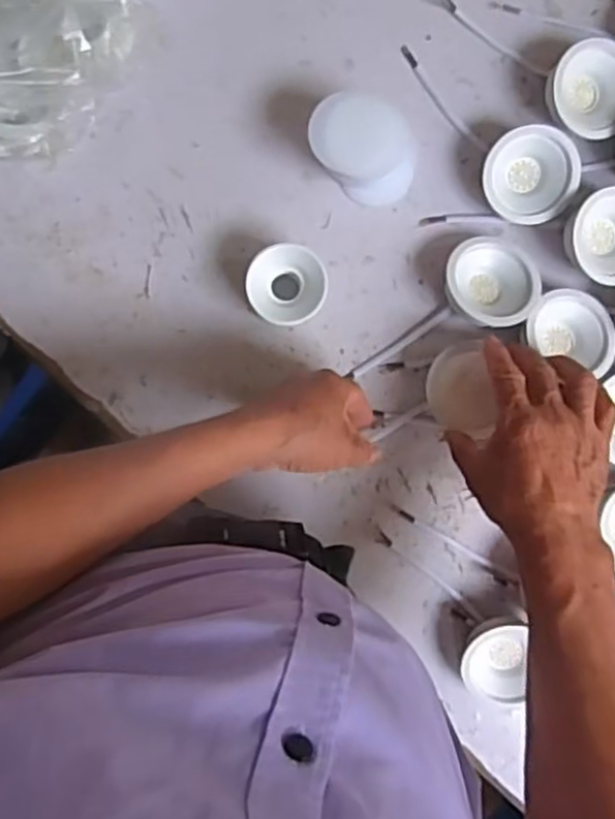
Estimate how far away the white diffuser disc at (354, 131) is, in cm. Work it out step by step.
Opposite edges: (307, 139), (413, 139)
Actual size ≈ 7.7 cm
Size in the image = 413 − 307 = 106 px
Focal length ≈ 730 px
Distance = focal length × actual size / size in the image = 730 × 7.7 / 106 = 53.0 cm
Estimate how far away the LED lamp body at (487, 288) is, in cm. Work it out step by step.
Opposite edges: (444, 283), (541, 283)
Actual size ≈ 7.4 cm
Size in the image = 541 − 444 = 97 px
Distance = focal length × actual size / size in the image = 730 × 7.4 / 97 = 55.7 cm
